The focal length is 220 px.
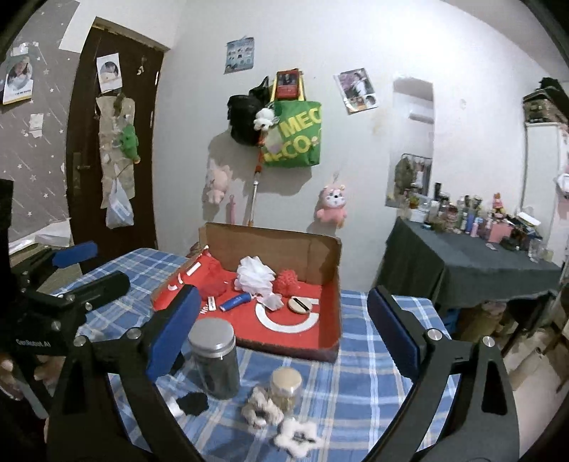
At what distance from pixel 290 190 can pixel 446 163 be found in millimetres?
1073

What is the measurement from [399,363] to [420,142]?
1.445 metres

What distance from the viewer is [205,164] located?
144.1cm

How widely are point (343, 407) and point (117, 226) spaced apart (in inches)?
60.68

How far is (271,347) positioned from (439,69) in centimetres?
176.1

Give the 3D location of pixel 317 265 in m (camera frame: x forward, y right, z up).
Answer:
(0.548, 0.089, -0.099)

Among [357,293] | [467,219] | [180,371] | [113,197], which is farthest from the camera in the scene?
[113,197]

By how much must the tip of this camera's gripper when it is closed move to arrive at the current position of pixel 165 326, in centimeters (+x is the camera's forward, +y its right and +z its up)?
(-5.7, -4.8, -0.4)

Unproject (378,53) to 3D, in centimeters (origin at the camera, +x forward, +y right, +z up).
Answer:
(98.2, 61.9, 112.2)

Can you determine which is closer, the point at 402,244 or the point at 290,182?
the point at 402,244

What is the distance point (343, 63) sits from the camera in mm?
1062

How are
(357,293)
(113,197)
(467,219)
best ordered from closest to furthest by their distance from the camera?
(357,293) < (467,219) < (113,197)

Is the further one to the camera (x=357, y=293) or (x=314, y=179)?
(x=314, y=179)

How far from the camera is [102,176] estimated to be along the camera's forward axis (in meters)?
1.037

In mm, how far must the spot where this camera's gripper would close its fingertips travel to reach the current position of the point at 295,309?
350

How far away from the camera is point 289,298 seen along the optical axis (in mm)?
505

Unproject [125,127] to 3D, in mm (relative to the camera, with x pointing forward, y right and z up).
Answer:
(1114, -1086, 684)

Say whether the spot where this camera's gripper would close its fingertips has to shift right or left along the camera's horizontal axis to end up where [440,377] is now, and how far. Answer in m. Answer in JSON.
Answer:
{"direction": "right", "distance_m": 0.048}

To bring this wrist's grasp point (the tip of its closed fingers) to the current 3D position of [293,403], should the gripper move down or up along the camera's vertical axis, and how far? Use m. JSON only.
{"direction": "down", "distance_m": 0.193}

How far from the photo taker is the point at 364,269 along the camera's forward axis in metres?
1.416

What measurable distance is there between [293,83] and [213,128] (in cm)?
62.9

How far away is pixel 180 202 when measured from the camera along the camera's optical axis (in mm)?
1571

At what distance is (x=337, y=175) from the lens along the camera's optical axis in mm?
1285

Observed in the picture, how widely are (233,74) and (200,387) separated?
5.340 feet

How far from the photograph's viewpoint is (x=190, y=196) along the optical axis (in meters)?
1.538

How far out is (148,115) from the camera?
1339 mm
